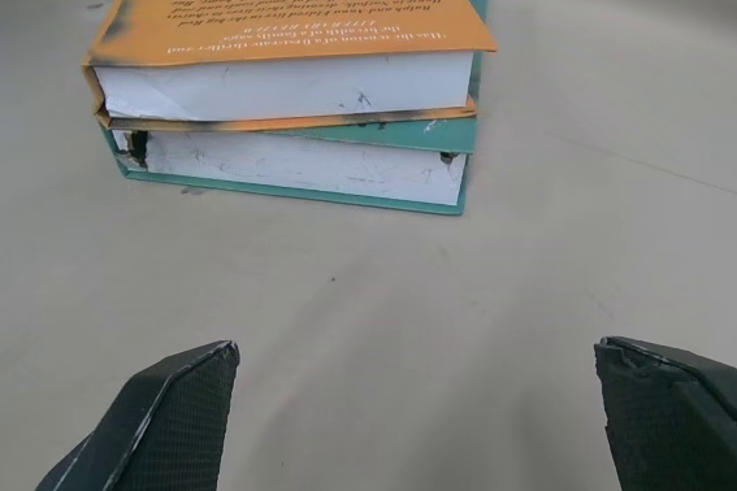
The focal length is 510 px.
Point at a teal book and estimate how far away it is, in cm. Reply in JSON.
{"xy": [407, 166], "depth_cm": 21.2}
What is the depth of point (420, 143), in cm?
20.1
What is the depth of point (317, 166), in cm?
21.9
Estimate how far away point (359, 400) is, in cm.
15.8
